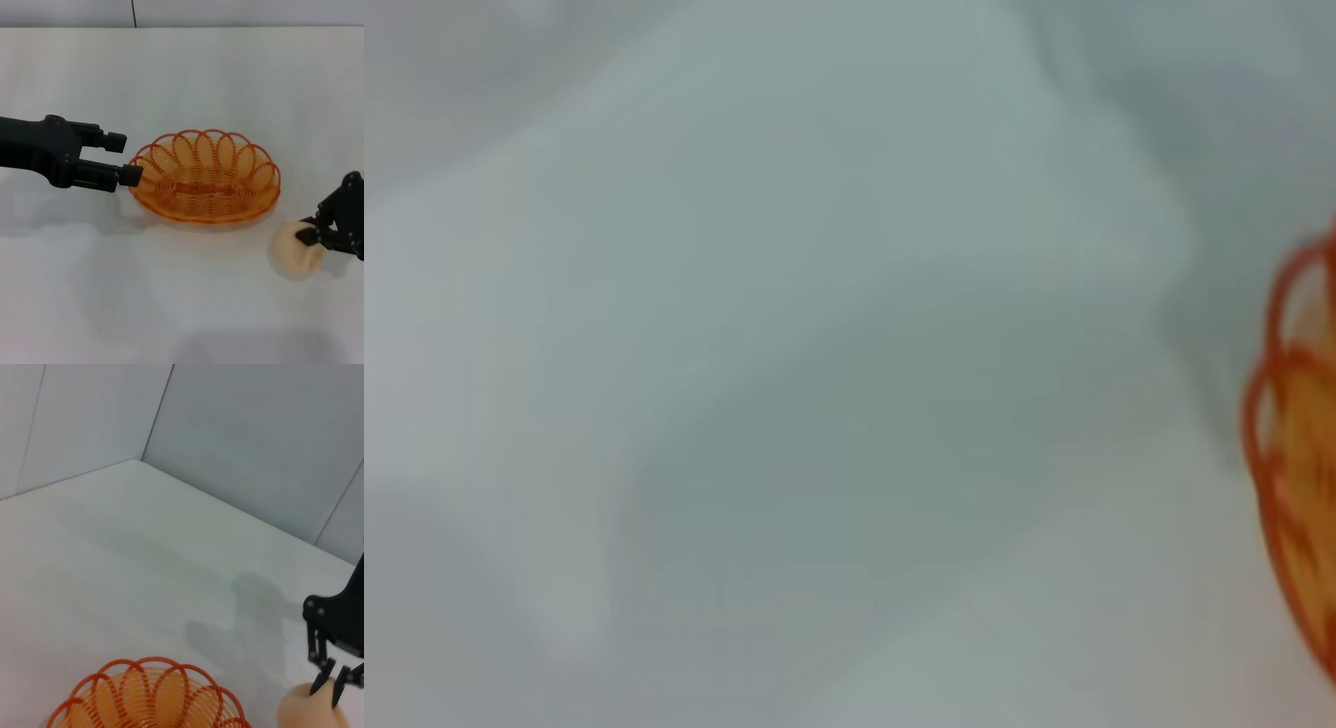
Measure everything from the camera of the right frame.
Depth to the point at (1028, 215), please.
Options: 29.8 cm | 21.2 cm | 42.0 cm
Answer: 42.0 cm
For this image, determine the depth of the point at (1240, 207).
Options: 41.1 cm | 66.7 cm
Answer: 41.1 cm
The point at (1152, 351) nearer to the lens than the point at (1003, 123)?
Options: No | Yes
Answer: Yes
